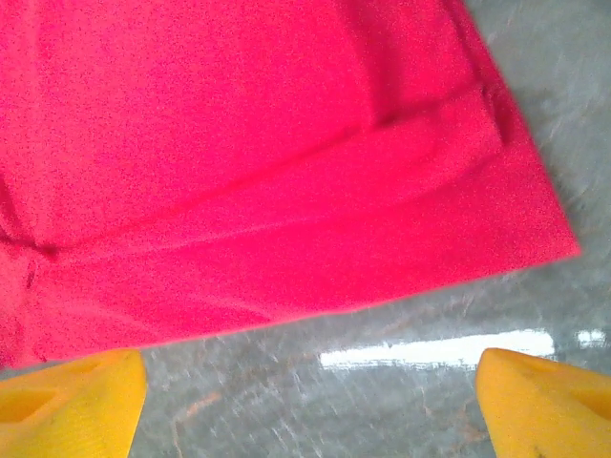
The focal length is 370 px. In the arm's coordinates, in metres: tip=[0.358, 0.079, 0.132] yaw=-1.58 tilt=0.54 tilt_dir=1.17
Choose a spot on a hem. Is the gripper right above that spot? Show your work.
Hem: at (329, 307)
Spot straight below the gripper: (418, 246)
Offset right in the picture ≈ -0.049 m
Offset up in the picture ≈ -0.046 m
Picture right, in the arm's axes = (cos(yaw), sin(yaw)) = (cos(-1.58), sin(-1.58)) = (-0.009, -1.000)
Picture up, in the arm's axes = (-sin(yaw), cos(yaw)) = (1.000, -0.009)
Move = offset right × picture right + offset up × picture up = -0.049 × (-0.009, -1.000) + (-0.046) × (1.000, -0.009) = (-0.046, 0.049) m
Goal = tip + move = (0.358, 0.079) + (-0.046, 0.049) = (0.312, 0.128) m
Distance to move = √((-0.046)² + 0.049²) = 0.067 m
Lined up (within 0.02 m)? 0.067 ≥ 0.02, so no
